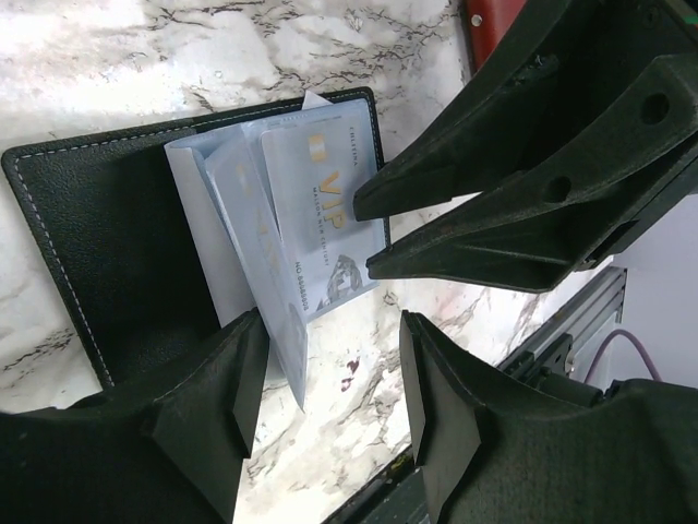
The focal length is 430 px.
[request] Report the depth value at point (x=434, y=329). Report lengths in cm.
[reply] 12.1 cm
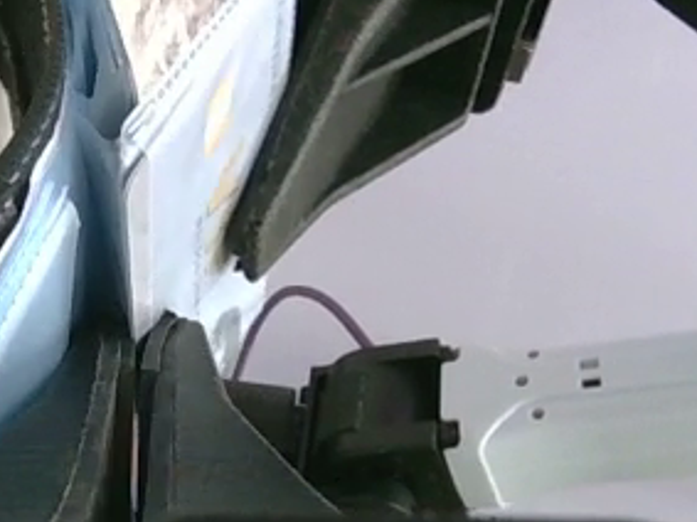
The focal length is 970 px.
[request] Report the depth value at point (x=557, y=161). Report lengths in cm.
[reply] 75.4 cm
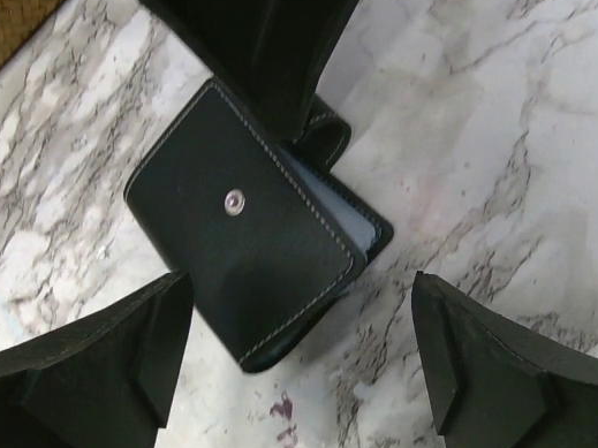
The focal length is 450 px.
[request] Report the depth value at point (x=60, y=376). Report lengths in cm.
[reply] 7.7 cm
